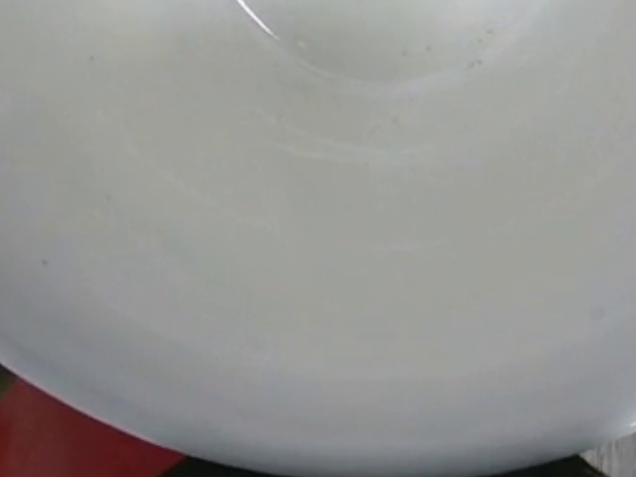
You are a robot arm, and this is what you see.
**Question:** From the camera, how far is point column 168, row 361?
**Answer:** Relative to the camera, point column 168, row 361 sits at a depth of 3.3 inches.

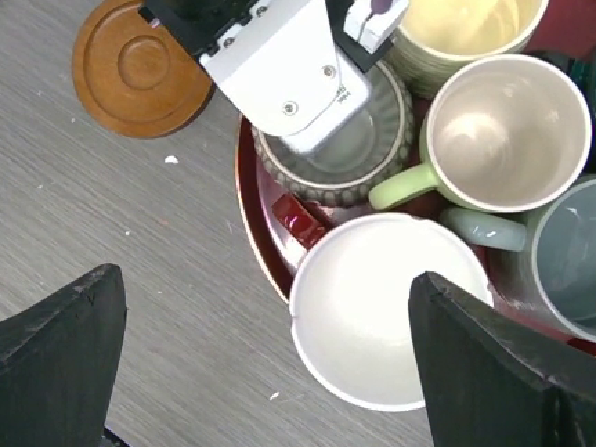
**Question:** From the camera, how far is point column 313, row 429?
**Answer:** Relative to the camera, point column 313, row 429 sits at a depth of 16.8 inches.

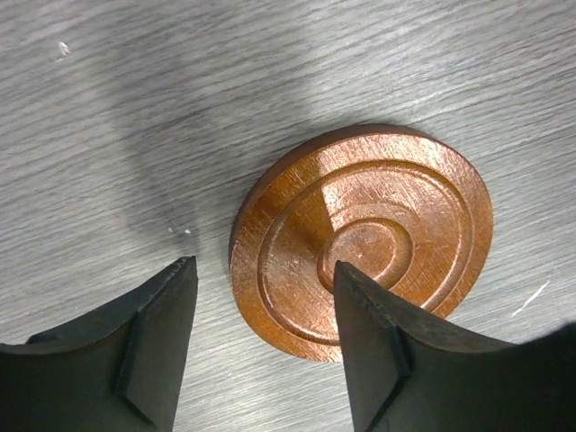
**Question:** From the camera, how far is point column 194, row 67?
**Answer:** Relative to the camera, point column 194, row 67 sits at a depth of 4.8 inches.

